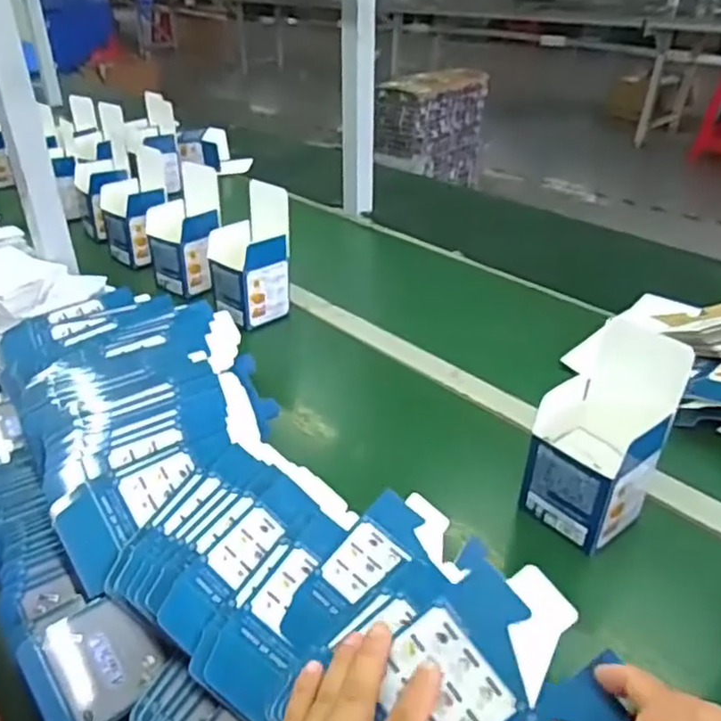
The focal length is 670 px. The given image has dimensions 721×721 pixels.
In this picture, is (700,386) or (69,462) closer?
(69,462)

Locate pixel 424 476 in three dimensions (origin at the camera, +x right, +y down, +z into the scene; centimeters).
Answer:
(14.4, 27.3, 157.4)

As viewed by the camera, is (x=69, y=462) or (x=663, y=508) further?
(x=663, y=508)

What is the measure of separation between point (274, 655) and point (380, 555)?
11.9cm

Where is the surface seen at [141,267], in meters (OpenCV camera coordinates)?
(-0.382, -0.160, 1.133)

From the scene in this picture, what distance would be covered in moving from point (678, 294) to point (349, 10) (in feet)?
2.471

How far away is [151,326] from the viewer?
2.383 feet

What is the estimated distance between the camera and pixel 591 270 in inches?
54.44

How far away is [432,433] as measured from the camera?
155.4cm

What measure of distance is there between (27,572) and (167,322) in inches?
12.50

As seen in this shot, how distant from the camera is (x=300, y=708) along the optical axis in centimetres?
38.8

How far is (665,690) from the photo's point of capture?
0.338 meters

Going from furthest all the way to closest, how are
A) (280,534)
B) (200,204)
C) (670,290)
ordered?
(670,290), (200,204), (280,534)

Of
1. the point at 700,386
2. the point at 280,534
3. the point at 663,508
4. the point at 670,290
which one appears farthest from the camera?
the point at 670,290

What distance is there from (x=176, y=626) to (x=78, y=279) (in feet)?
1.864

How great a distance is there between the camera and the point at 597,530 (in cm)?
60.1

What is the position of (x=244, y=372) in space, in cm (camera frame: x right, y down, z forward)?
(-13.9, 1.5, 77.9)

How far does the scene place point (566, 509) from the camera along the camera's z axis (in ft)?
2.054

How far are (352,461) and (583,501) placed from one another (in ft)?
3.432

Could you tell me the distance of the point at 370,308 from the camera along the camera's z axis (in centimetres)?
143.0

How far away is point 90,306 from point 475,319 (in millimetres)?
825

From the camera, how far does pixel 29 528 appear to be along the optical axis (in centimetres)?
53.2
